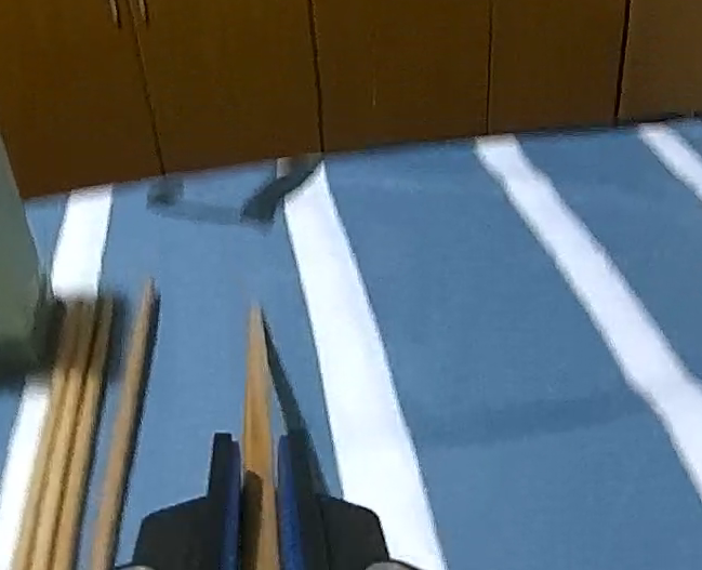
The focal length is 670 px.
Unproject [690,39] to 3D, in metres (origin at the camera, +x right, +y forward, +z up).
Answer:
(0.947, 1.559, 0.657)

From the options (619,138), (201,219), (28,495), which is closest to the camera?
(28,495)

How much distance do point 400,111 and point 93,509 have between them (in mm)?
1432

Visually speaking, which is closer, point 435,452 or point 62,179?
point 435,452

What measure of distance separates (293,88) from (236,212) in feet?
3.779

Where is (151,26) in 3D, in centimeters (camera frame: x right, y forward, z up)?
(-40.7, 128.5, 55.1)

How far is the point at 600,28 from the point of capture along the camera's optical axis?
1.497 m

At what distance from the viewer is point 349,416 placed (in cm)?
25.9

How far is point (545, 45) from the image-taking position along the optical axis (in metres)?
1.507

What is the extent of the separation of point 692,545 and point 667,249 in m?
0.186

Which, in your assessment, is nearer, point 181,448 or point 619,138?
point 181,448

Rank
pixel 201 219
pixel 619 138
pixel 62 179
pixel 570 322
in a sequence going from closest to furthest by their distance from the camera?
1. pixel 570 322
2. pixel 201 219
3. pixel 619 138
4. pixel 62 179

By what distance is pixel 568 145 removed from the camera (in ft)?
1.423

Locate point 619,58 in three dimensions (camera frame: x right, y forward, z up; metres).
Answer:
(0.711, 1.561, 0.578)

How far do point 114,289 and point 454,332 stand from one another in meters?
0.171

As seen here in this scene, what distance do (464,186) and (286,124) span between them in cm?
117.7

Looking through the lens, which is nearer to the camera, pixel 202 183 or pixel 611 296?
pixel 611 296

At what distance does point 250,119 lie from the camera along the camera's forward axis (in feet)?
4.849

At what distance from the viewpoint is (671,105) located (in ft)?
5.526

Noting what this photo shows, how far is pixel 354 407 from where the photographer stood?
26.4 cm

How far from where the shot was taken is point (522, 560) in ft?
0.678

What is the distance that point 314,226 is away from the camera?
0.363 meters
